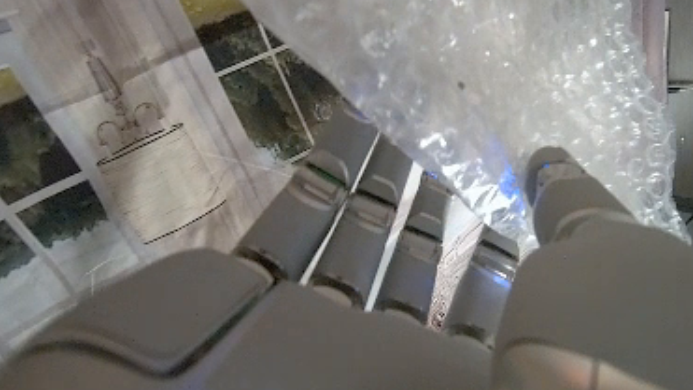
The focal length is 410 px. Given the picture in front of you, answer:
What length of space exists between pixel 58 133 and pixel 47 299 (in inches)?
7.60

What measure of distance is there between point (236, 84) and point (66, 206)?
0.243 metres

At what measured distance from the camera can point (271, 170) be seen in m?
0.600

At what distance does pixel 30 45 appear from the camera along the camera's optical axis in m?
0.527

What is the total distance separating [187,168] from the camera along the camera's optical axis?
1.906 ft

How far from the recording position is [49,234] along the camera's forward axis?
0.569m

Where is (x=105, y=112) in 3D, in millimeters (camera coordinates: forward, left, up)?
(556, 279, 89)

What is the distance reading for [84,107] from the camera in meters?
0.551

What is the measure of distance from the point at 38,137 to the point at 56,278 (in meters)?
0.162

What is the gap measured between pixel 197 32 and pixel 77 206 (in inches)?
9.67

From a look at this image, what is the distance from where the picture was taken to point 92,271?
0.586 m

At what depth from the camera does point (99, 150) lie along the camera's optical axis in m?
0.564

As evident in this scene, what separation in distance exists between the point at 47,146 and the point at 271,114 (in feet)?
0.824

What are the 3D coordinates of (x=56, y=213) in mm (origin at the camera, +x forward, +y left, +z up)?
(567, 340, -23)

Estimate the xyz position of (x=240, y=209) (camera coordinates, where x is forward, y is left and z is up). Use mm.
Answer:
(602, 139, -20)

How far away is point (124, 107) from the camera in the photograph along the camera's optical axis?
0.555m

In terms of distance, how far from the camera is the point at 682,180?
194.0 centimetres

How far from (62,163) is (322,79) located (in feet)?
1.058
